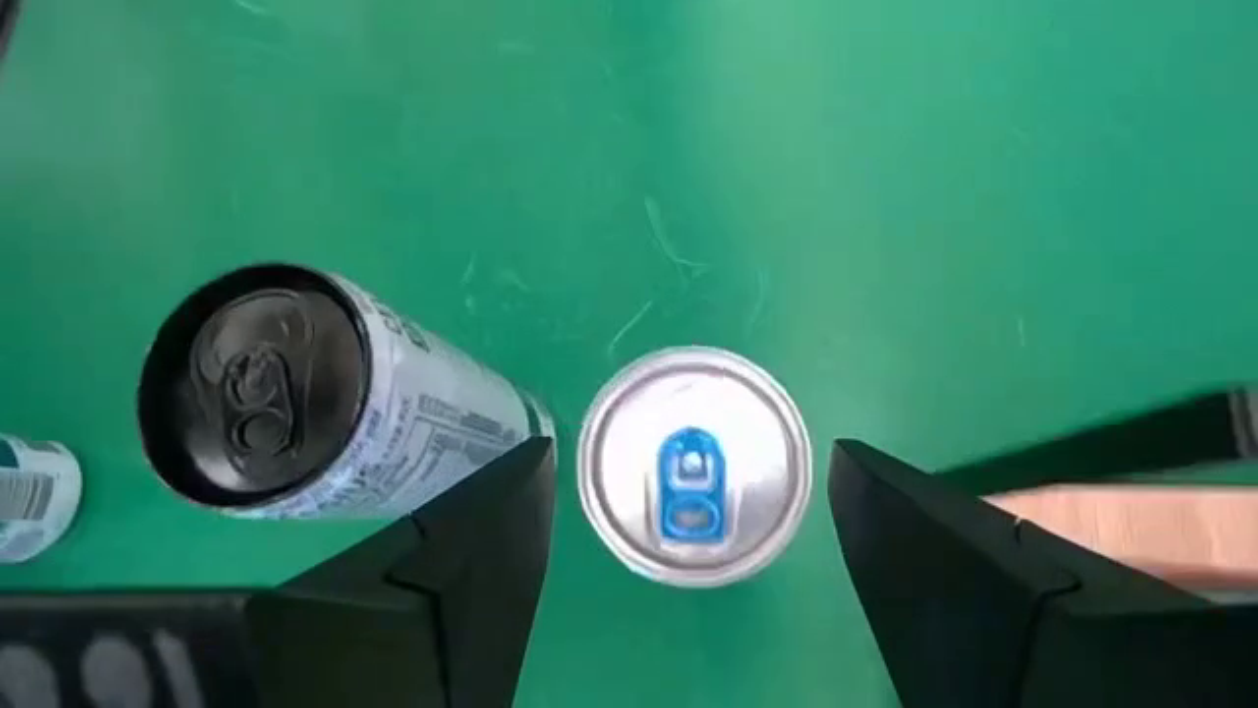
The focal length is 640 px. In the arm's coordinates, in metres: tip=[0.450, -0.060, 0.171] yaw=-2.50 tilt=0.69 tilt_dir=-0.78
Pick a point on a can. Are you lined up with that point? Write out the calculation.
Can: pixel (692, 449)
Going straight down, the gripper lands at: (701, 485)
Offset right in the image ≈ -0.002 m
Offset up in the image ≈ 0.008 m
Image right, in the arm's axes = (cos(yaw), sin(yaw)) = (cos(-2.50), sin(-2.50)) = (-0.801, -0.598)
Image up, in the arm's axes = (-sin(yaw), cos(yaw)) = (0.598, -0.801)
Move = offset right · image right + offset up · image up = -0.002 · (-0.801, -0.598) + 0.008 · (0.598, -0.801) = (0.006, -0.005) m
Goal = tip + move = (0.450, -0.060) + (0.006, -0.005) = (0.456, -0.065) m
Distance to move = √(0.006² + (-0.005)²) = 0.008 m
Lined up (within 0.02 m)? 0.008 < 0.02, so yes
